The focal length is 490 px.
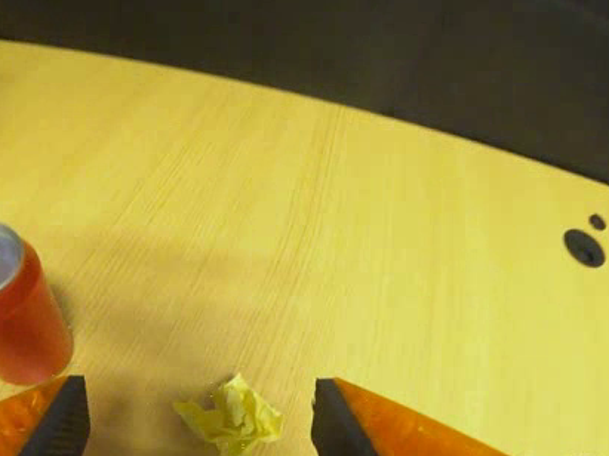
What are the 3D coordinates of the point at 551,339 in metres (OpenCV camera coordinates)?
(0.222, 0.110, 0.363)

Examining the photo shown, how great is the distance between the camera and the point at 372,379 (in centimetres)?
30.6

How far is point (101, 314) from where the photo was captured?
0.953 ft

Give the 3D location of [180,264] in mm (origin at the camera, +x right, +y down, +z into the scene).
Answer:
(-90, 31, 336)

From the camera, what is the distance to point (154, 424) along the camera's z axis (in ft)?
0.816

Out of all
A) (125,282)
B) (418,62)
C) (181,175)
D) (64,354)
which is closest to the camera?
(64,354)

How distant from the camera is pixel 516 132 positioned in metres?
0.510

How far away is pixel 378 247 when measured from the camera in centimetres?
39.3

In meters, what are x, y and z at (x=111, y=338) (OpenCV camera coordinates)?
(-0.121, 0.083, 0.280)

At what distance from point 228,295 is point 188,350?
0.183ft

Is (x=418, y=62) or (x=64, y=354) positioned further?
(x=418, y=62)

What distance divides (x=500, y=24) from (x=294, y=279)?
1.102 feet

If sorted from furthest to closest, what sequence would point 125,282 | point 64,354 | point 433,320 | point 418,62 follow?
point 418,62, point 433,320, point 125,282, point 64,354

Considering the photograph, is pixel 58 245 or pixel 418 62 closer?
pixel 58 245

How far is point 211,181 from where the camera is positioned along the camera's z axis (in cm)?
40.5

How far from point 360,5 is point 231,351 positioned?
0.364 meters

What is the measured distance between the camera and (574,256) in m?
0.443

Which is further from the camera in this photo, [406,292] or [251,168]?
[251,168]

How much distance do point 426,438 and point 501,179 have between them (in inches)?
17.84

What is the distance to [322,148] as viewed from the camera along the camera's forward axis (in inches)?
18.55

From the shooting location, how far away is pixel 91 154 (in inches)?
15.56

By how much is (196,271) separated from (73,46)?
38.4 cm

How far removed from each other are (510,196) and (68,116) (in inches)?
18.88
